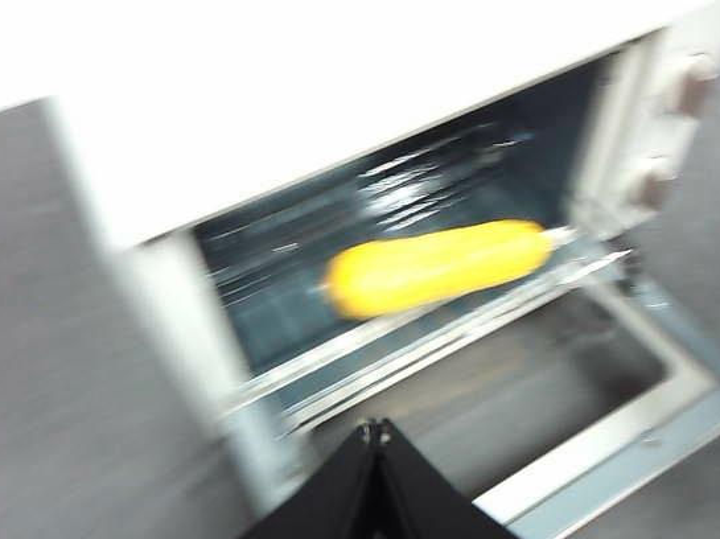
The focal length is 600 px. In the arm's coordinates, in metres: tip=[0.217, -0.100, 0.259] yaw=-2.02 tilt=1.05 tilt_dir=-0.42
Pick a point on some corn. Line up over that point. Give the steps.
Corn: at (439, 266)
Where the gripper would land: below the image
Offset right in the image ≈ 0.027 m
Offset up in the image ≈ 0.190 m
Image right, in the arm's axes = (cos(yaw), sin(yaw)) = (cos(-2.02), sin(-2.02)) = (-0.434, -0.901)
Image up, in the arm's axes = (-sin(yaw), cos(yaw)) = (0.901, -0.434)
Move = offset right × image right + offset up × image up = 0.027 × (-0.434, -0.901) + 0.190 × (0.901, -0.434) = (0.159, -0.107) m
Target = tip + move = (0.217, -0.100) + (0.159, -0.107) = (0.376, -0.207) m
Distance to move = √(0.159² + (-0.107)²) = 0.192 m
Lined up already (within 0.02 m)? 0.192 ≥ 0.02, so no
